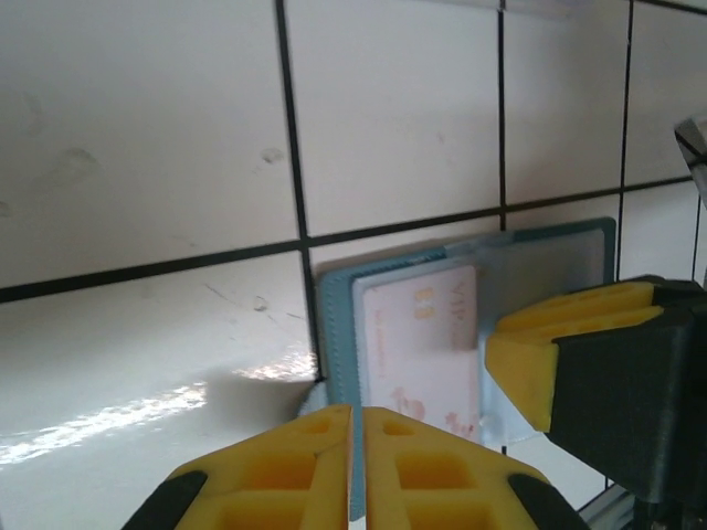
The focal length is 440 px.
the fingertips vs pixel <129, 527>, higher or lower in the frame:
higher
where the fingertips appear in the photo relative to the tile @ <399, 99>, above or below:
below
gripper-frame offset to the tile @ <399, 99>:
right 0.016 meters; up 0.056 meters; forward 0.104 meters
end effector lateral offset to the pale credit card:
right 0.025 meters
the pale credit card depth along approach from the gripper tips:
0.073 meters
